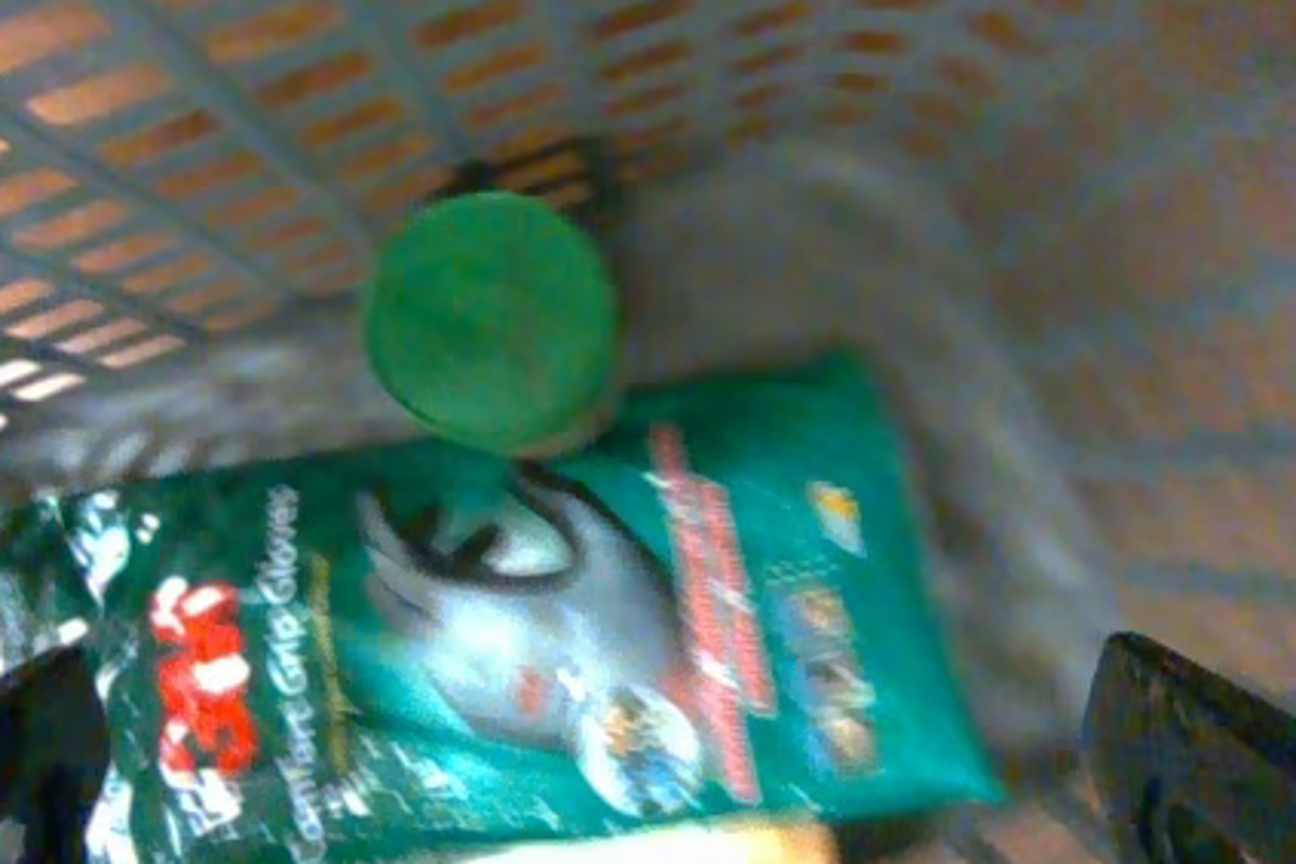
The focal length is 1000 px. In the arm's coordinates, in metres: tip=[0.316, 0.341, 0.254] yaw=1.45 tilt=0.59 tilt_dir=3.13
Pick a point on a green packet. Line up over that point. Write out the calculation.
Green packet: pixel (448, 651)
Going straight down, the gripper lands at: (649, 551)
Gap right in the picture ≈ -0.060 m
Gap up in the picture ≈ -0.030 m
Picture right, in the arm's axes = (cos(yaw), sin(yaw)) = (cos(1.45), sin(1.45)) = (0.121, 0.993)
Picture up, in the arm's axes = (-sin(yaw), cos(yaw)) = (-0.993, 0.121)
Move = gap right * picture right + gap up * picture up = -0.060 * (0.121, 0.993) + (-0.030) * (-0.993, 0.121) = (0.023, -0.063) m
New position = tip + move = (0.316, 0.341) + (0.023, -0.063) = (0.339, 0.278) m
Distance to move = sqrt(0.023^2 + (-0.063)^2) = 0.067 m
Lined up to begin with (within 0.02 m)? 0.067 >= 0.02, so no
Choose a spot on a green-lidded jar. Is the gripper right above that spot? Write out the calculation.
Green-lidded jar: pixel (494, 310)
Going straight down, the gripper lands at: (649, 551)
Gap right in the picture ≈ -0.039 m
Gap up in the picture ≈ 0.064 m
Picture right, in the arm's axes = (cos(yaw), sin(yaw)) = (cos(1.45), sin(1.45)) = (0.121, 0.993)
Picture up, in the arm's axes = (-sin(yaw), cos(yaw)) = (-0.993, 0.121)
Move = gap right * picture right + gap up * picture up = -0.039 * (0.121, 0.993) + 0.064 * (-0.993, 0.121) = (-0.068, -0.031) m
New position = tip + move = (0.316, 0.341) + (-0.068, -0.031) = (0.248, 0.310) m
Distance to move = sqrt((-0.068)^2 + (-0.031)^2) = 0.075 m
Lined up (within 0.02 m)? 0.075 >= 0.02, so no
